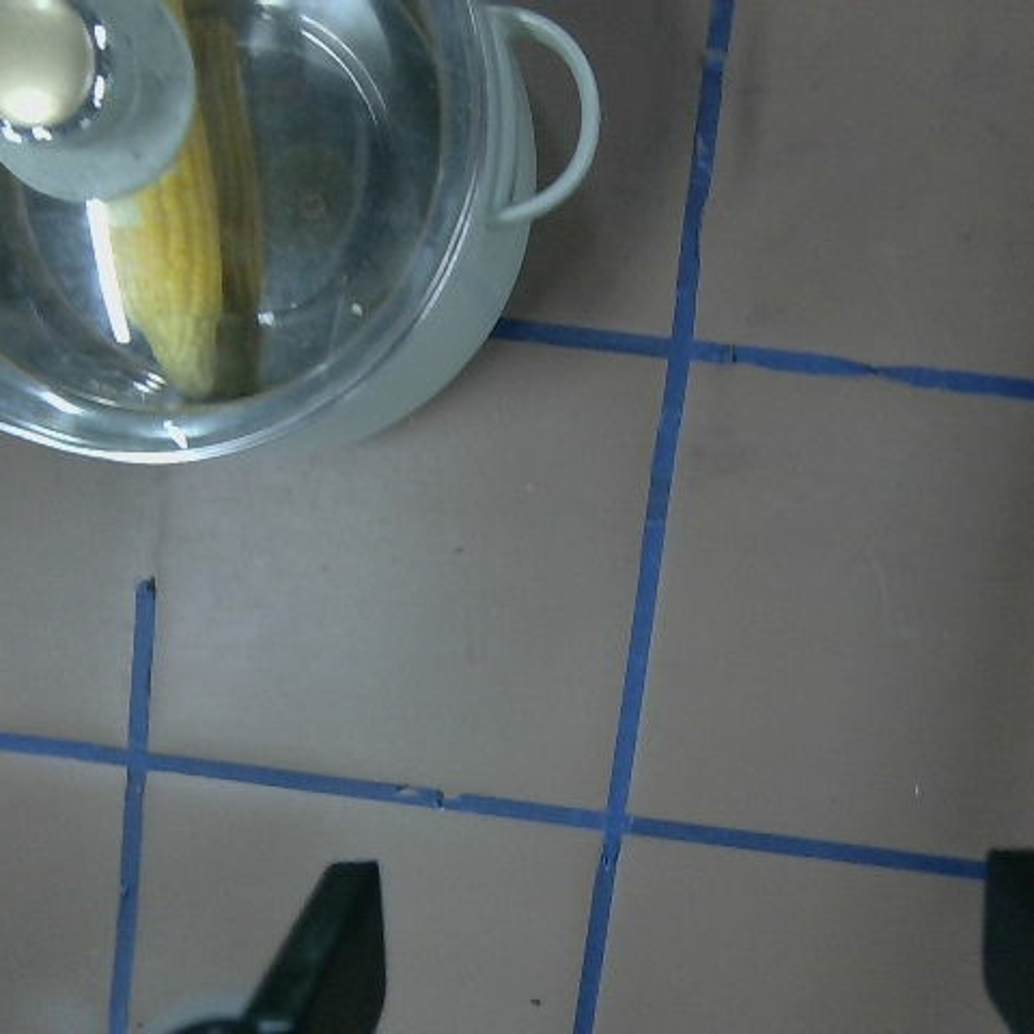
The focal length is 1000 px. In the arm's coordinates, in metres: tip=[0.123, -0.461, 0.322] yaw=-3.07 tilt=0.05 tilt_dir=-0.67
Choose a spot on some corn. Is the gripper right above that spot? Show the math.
Corn: pixel (184, 235)
Where the gripper would land: (653, 580)
Offset right in the image ≈ -0.182 m
Offset up in the image ≈ 0.151 m
Image right, in the arm's axes = (cos(yaw), sin(yaw)) = (cos(-3.07), sin(-3.07)) = (-0.997, -0.072)
Image up, in the arm's axes = (-sin(yaw), cos(yaw)) = (0.072, -0.997)
Move = offset right × image right + offset up × image up = -0.182 × (-0.997, -0.072) + 0.151 × (0.072, -0.997) = (0.192, -0.137) m
Goal = tip + move = (0.123, -0.461) + (0.192, -0.137) = (0.315, -0.598) m
Length of the move = √(0.192² + (-0.137)²) = 0.236 m
Lined up (within 0.02 m)? 0.236 ≥ 0.02, so no
